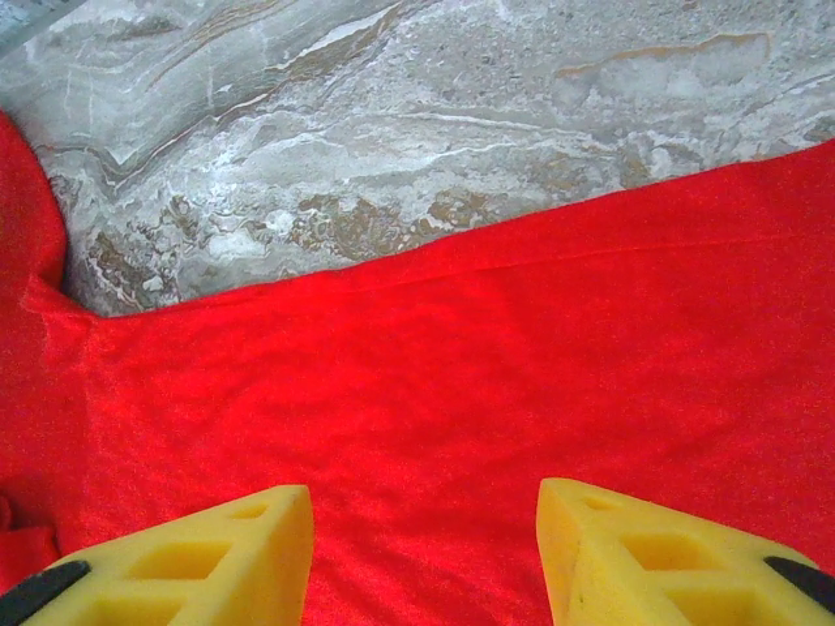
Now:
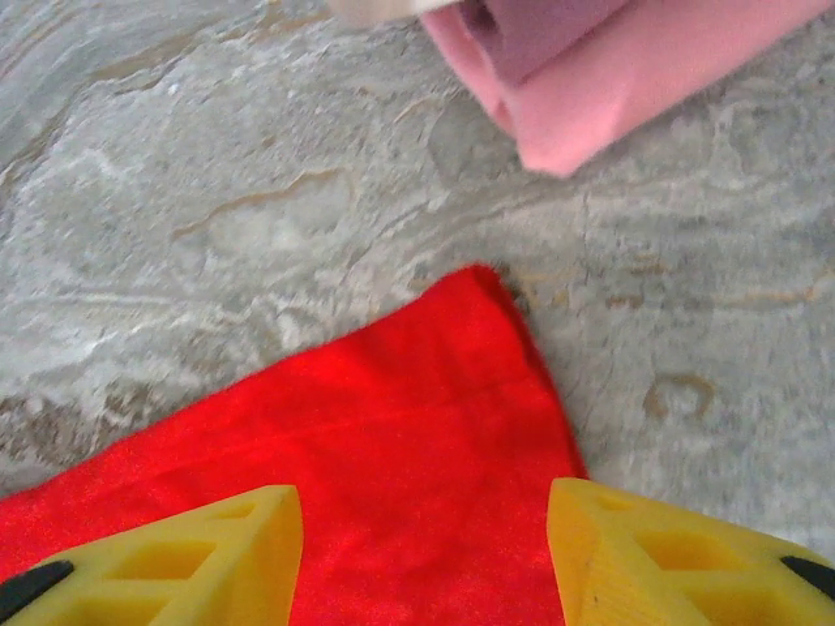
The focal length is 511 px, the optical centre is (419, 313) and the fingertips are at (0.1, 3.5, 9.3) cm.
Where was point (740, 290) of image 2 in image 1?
out of view
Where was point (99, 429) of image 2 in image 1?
[414, 231]
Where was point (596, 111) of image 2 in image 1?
out of view
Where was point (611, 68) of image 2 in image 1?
out of view
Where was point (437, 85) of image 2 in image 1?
out of view
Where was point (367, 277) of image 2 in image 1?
[762, 124]
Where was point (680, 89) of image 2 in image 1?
out of view
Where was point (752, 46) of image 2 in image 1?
out of view
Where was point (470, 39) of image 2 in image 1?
out of view
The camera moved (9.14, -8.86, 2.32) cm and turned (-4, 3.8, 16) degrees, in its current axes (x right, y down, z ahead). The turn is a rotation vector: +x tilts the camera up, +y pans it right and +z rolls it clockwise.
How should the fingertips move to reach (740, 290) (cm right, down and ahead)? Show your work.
Match in image 1: out of view, so can't triangulate
Depth by eye ≈ 10.7 cm
Right of the camera = (x - centre x) × depth / focal length = (740 - 419) × 10.7 / 511 = 6.7 cm
Down from the camera = (y - centre y) × depth / focal length = (290 - 313) × 10.7 / 511 = -0.5 cm
From the fingertips = (right, down, depth) - fingertips = (6.7, -0.5, 10.7) - (0.1, 3.5, 9.3) = (6.6, -4.0, 1.4) cm
Between the fingers? no
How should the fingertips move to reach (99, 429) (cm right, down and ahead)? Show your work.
Match in image 1: (414, 231)
Lens distortion: small
With the camera's turn undone = (414, 231) rotated by (4, -3.8, -16) degrees = (352, 203)
Parallax in x = 352 - 99 = 253 px
Pixels from centre = 352 - 419 = -67 px
Depth = (focal length × move right - pixels from centre × move ahead) / parallax = (511 × 9.14 - (-67) × 2.32) / 253 = (4670.54 - (-155.44)) / 253 = 4825.98 / 253 = 19.1 cm
Right of the camera ≈ -12.1 cm
Down from the camera ≈ 4.4 cm
From the fingertips = (right, down, depth) - fingertips = (-12.1, 4.4, 19.1) - (0.1, 3.5, 9.3) = (-12.2, 0.9, 9.8) cm
Between the fingers? no
